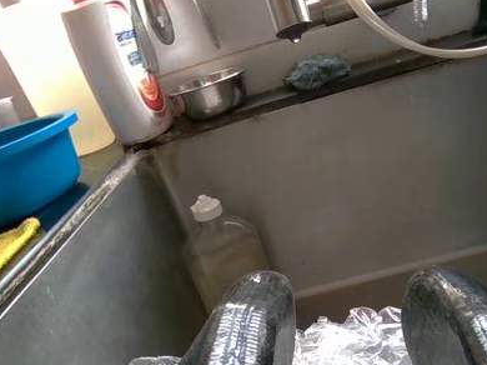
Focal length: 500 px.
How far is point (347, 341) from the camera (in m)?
0.120
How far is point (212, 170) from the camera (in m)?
0.529
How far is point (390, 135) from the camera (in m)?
0.516
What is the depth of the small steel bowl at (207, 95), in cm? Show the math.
Physical size ~ 6.6 cm
Edges: (183, 104), (244, 84)
Size in pixels = sqrt((244 - 183)**2 + (104 - 84)**2) = 64 px
Depth = focal length * physical size / size in pixels = 500 * 6.6 / 64 = 51.6 cm
